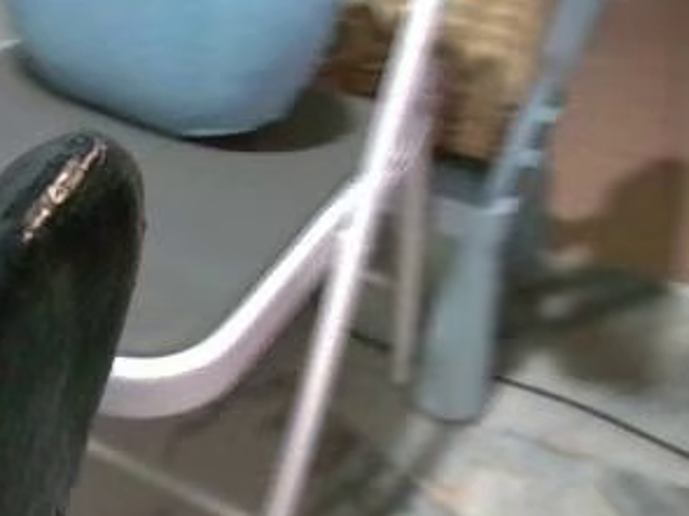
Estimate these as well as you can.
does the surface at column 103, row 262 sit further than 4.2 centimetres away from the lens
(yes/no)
yes
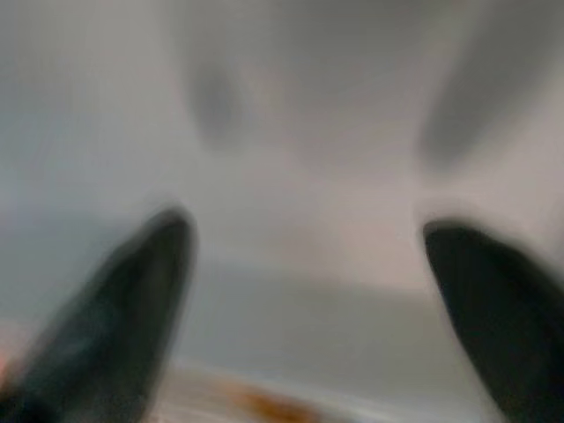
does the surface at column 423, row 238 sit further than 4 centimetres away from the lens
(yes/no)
yes
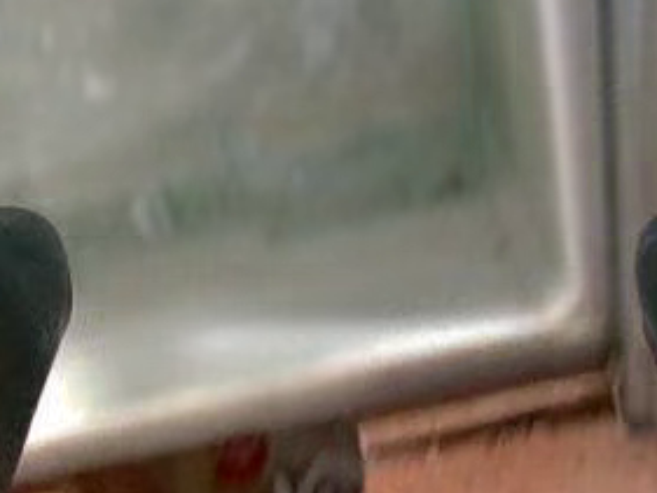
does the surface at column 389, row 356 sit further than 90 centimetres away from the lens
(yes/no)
no
